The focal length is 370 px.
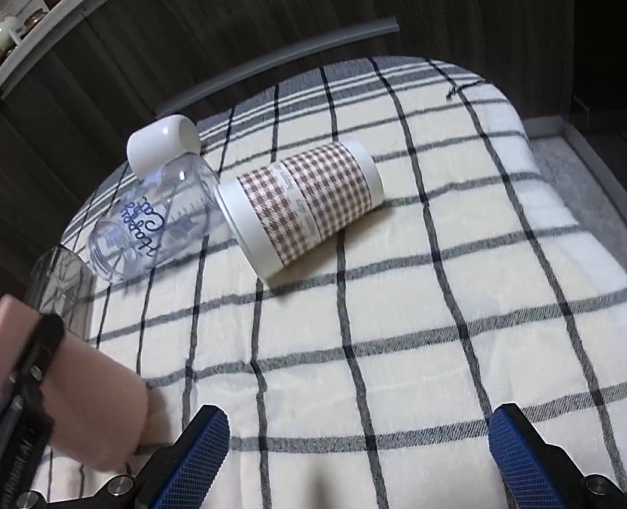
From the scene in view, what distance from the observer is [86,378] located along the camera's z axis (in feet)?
0.545

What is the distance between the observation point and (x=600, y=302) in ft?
0.505

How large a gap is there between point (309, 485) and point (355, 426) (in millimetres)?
39

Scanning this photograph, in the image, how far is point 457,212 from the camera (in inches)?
8.91

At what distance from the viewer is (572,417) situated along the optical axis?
12.7 centimetres

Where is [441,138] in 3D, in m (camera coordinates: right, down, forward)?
(0.100, -0.097, 0.278)

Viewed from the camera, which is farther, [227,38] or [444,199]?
[227,38]

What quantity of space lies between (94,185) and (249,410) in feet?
3.327

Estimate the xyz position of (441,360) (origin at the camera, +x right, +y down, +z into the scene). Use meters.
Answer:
(0.065, 0.053, 0.173)

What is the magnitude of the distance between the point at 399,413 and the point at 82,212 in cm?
53.0

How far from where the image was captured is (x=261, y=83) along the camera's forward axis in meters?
0.776

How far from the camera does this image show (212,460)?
0.092 m

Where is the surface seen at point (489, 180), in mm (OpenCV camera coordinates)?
(120, -55, 234)

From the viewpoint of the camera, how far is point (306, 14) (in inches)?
25.65

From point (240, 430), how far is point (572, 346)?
187 millimetres

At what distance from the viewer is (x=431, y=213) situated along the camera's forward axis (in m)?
0.234

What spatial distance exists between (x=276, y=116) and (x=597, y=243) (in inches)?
13.33

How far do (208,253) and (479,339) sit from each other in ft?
0.709

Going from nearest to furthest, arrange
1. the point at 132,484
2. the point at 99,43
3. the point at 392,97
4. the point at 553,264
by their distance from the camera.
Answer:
the point at 132,484 < the point at 553,264 < the point at 392,97 < the point at 99,43

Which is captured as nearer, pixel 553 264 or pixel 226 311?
pixel 553 264

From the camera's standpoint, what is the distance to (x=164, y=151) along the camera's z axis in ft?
1.180

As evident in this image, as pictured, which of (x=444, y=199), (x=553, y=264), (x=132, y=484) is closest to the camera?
(x=132, y=484)

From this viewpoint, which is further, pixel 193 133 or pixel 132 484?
pixel 193 133
